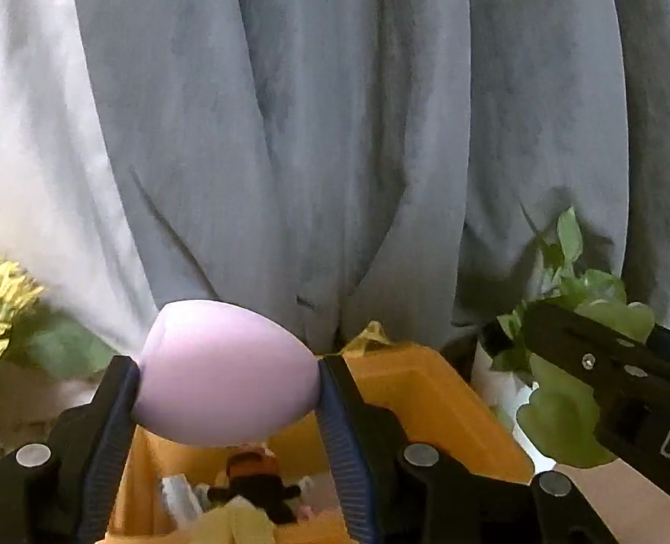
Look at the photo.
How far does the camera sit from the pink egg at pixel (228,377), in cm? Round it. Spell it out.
Ten centimetres.
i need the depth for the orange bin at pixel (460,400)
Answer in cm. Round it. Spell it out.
Thirty-seven centimetres.
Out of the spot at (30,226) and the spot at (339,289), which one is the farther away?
The spot at (339,289).
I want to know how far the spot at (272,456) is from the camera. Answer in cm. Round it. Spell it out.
Thirty-eight centimetres.
